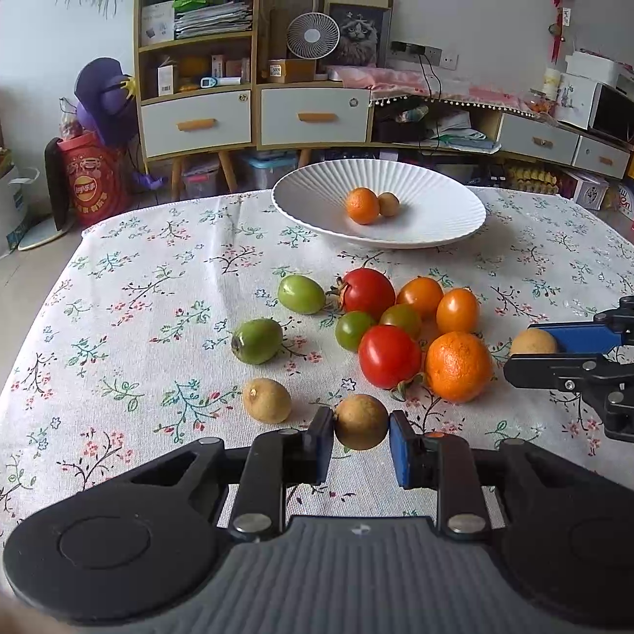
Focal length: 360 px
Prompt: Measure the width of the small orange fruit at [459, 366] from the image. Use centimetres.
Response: 3.9 cm.

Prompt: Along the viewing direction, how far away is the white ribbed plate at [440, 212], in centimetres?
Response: 34.9 cm.

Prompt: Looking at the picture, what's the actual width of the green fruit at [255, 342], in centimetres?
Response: 3.1 cm.

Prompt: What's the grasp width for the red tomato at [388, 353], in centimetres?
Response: 3.6 cm.

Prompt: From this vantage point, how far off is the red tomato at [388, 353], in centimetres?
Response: 19.8 cm.

